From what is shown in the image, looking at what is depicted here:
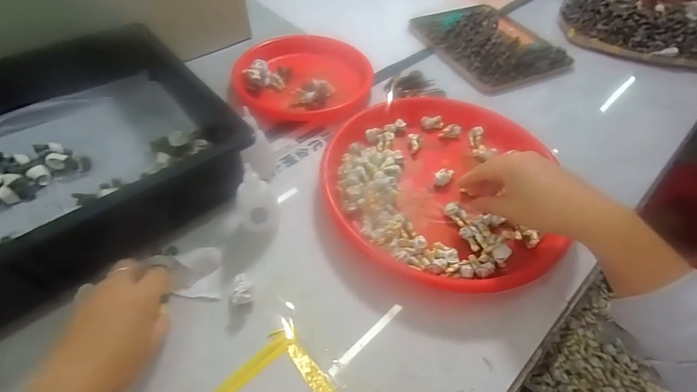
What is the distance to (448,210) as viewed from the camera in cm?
40.4

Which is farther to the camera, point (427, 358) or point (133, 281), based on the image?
point (427, 358)

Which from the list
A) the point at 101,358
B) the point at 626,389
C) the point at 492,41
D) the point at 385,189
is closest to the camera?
the point at 101,358

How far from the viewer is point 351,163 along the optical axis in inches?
17.39

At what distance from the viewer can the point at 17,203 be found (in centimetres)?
39.0

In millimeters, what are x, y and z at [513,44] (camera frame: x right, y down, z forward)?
(296, -272, 614)

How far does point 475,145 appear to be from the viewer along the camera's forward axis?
488 millimetres

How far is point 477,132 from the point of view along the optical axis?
49.0cm

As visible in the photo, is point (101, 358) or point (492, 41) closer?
point (101, 358)

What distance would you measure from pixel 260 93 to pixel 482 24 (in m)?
0.476

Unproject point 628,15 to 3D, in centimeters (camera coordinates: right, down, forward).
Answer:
(55.0, -35.5, 67.3)

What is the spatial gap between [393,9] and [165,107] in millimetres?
601

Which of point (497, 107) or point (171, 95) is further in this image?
point (497, 107)

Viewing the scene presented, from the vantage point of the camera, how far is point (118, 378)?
0.813ft

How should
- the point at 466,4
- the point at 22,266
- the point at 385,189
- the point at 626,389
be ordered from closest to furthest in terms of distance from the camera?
the point at 22,266, the point at 385,189, the point at 626,389, the point at 466,4

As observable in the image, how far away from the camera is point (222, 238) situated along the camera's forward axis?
1.240 feet

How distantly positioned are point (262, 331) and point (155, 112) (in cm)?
36.6

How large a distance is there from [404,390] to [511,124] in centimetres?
37.5

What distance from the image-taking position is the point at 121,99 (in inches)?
19.72

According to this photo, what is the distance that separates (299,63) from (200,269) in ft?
1.235

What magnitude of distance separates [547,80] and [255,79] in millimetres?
515

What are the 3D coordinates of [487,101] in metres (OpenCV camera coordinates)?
(0.255, -0.173, 0.629)

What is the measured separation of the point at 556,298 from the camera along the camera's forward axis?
14.10 inches
